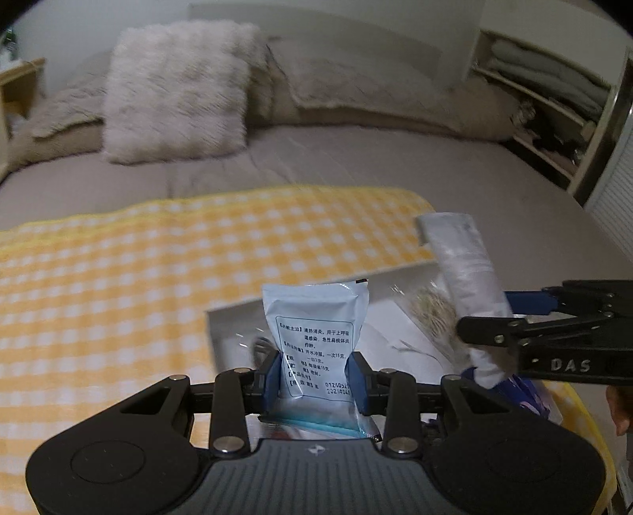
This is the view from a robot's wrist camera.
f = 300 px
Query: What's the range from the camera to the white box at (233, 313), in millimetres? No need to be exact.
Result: 280 millimeters.
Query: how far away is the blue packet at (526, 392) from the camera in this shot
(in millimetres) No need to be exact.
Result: 228 millimeters.
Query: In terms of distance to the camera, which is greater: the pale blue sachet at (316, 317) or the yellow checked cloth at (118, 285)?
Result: The yellow checked cloth.
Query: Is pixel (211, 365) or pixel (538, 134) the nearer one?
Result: Pixel (211, 365).
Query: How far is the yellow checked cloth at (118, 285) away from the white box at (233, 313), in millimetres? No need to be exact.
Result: 182 millimeters.
